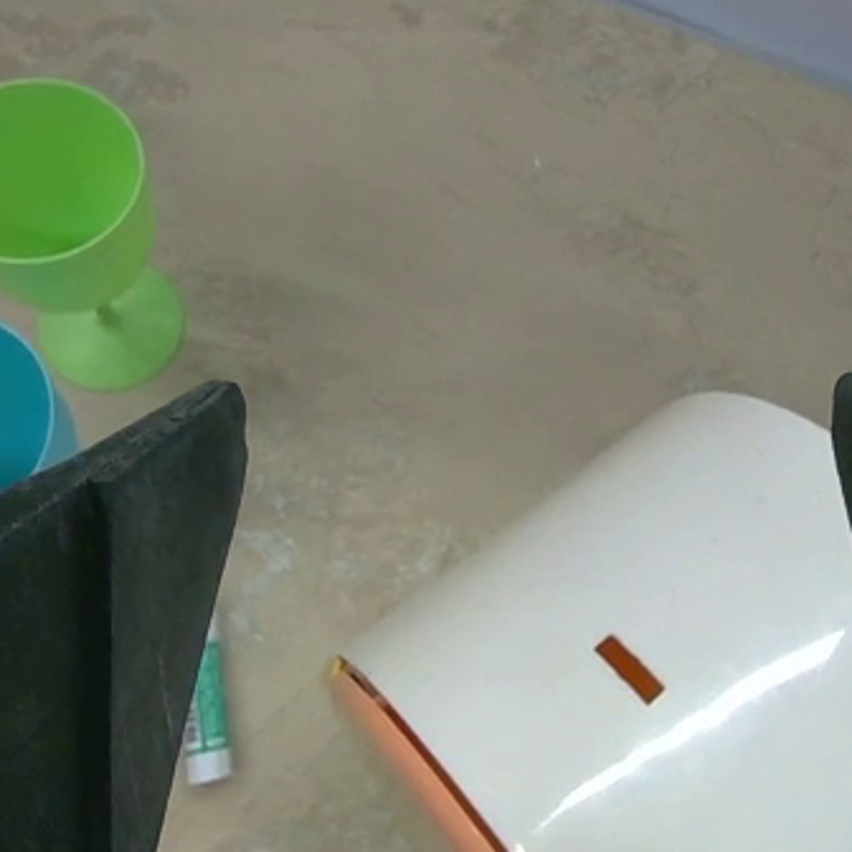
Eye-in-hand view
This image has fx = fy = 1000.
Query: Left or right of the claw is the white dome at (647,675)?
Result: right
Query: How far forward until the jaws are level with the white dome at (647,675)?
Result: 0.8 cm
